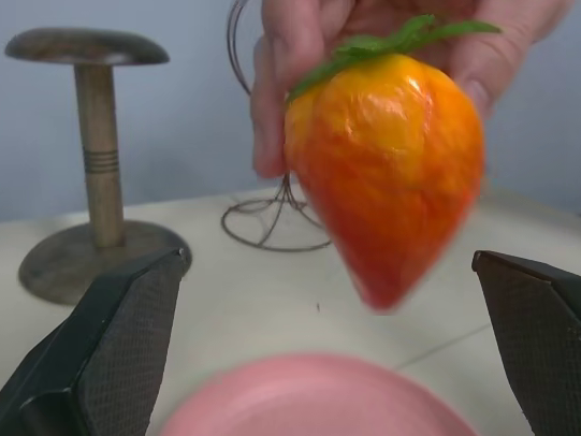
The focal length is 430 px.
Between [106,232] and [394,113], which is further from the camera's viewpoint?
[106,232]

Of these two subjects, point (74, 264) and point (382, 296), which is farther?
point (74, 264)

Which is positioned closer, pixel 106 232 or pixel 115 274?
pixel 115 274

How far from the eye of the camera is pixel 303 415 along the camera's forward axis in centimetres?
27.3

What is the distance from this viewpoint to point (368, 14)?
0.170 metres

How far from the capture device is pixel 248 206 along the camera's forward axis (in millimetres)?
604

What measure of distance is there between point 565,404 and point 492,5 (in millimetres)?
118

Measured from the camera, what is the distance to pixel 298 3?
4.97 inches

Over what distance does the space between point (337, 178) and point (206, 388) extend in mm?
218

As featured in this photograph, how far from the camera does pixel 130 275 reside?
77 mm

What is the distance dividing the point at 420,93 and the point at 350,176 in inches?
0.92

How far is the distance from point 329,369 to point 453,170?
24.4 centimetres

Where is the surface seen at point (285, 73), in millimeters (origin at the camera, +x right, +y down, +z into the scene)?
(-2, -43, 127)

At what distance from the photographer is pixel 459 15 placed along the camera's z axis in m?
0.150

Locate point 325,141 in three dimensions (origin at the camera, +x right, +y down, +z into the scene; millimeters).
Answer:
(8, -17, 98)

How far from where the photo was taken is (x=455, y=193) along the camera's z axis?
9.6 centimetres

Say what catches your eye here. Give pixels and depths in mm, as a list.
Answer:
- fruit (385, 171): 93 mm

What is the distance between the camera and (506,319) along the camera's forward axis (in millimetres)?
89
